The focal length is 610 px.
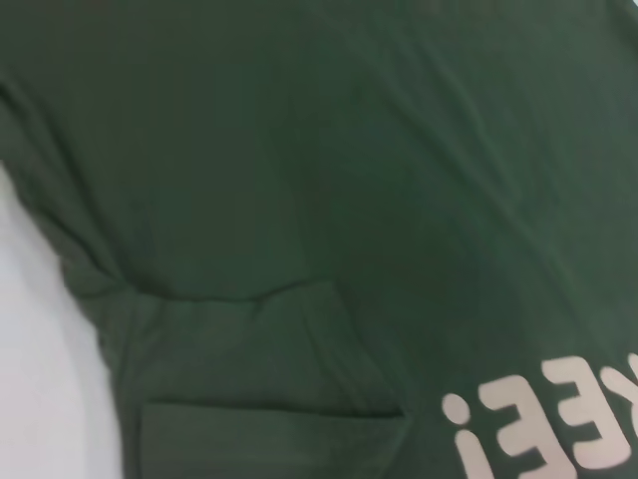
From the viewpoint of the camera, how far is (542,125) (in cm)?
39.7

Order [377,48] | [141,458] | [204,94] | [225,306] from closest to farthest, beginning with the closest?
[141,458] < [225,306] < [204,94] < [377,48]

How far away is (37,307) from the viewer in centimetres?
24.1

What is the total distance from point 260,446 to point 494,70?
29.8 centimetres

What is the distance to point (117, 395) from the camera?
234 mm

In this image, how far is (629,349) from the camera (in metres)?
0.33

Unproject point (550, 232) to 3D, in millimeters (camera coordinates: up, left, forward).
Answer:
(6, -137, 351)

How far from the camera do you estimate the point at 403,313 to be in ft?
0.95

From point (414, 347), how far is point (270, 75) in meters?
0.17

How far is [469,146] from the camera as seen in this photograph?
14.36 inches

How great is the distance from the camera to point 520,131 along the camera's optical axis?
387mm

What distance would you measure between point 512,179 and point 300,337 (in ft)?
0.58

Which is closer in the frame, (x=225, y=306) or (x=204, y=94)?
(x=225, y=306)

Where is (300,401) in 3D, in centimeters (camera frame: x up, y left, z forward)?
(-6.5, 0.5, 25.0)

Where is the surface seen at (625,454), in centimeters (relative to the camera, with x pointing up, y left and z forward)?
(-10.1, -14.9, 29.2)

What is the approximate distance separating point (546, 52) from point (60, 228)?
0.36 m

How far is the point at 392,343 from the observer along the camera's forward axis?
11.02 inches

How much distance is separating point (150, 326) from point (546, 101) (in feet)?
1.01

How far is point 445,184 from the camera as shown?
1.125 feet

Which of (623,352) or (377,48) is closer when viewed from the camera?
(623,352)

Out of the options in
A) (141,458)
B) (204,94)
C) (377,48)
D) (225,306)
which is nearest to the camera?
(141,458)

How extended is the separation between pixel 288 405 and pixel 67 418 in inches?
3.28

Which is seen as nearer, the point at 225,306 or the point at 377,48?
the point at 225,306
